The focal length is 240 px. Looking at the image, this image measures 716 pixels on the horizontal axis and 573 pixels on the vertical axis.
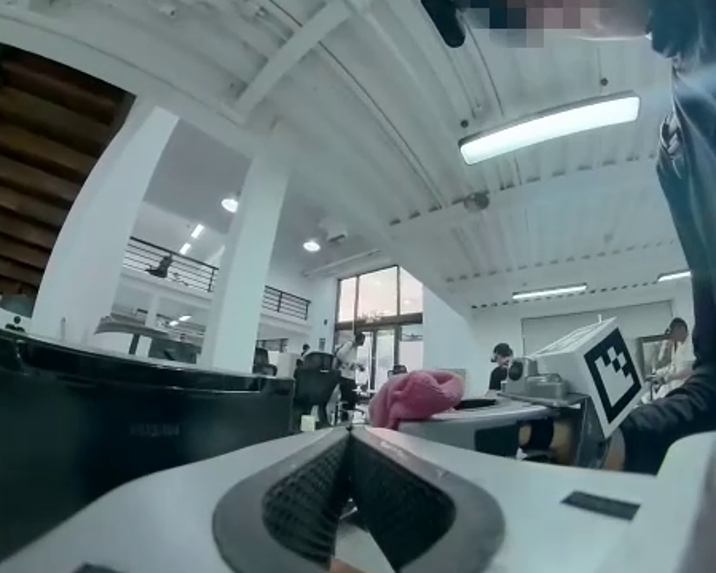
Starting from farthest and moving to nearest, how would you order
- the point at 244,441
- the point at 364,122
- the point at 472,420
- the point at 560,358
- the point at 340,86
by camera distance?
1. the point at 364,122
2. the point at 340,86
3. the point at 244,441
4. the point at 560,358
5. the point at 472,420

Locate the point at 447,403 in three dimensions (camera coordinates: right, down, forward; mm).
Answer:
(52, 67, 126)

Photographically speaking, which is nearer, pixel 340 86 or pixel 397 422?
pixel 397 422

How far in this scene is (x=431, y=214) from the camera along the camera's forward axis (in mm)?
2543

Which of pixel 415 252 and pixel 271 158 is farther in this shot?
pixel 415 252

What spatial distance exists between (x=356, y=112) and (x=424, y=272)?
233.5 cm

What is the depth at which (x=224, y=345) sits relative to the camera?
1082 millimetres

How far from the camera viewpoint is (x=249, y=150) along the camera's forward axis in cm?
158.3

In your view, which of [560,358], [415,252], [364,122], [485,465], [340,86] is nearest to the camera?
[485,465]

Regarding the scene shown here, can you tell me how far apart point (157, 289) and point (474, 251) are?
681.0 cm

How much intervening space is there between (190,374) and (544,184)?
8.934 feet

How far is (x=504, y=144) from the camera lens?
1.301m

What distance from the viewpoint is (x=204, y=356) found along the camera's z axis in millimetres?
1123

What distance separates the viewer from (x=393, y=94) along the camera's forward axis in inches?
56.05

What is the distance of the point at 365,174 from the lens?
2152 millimetres

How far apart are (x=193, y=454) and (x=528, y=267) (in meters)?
4.326

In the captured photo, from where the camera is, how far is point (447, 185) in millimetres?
2187

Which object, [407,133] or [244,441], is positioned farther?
[407,133]

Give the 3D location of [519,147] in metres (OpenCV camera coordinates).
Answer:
(1.028, -0.904, 1.298)

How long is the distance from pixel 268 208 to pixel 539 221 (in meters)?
2.822

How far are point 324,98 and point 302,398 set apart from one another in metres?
2.499

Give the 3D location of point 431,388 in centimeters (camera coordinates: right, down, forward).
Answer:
(4.2, 5.7, 12.7)

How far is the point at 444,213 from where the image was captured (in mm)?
2455
